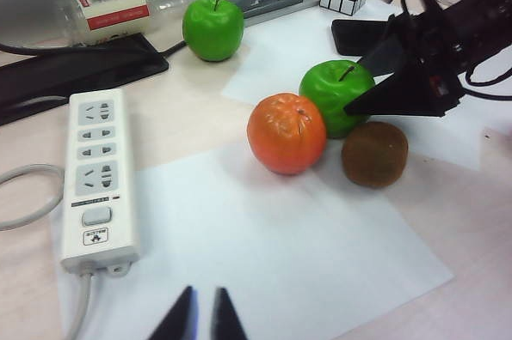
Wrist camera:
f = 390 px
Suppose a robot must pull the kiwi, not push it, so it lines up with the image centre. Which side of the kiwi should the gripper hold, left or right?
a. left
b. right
a. left
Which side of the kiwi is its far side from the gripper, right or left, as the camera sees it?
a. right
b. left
a. right
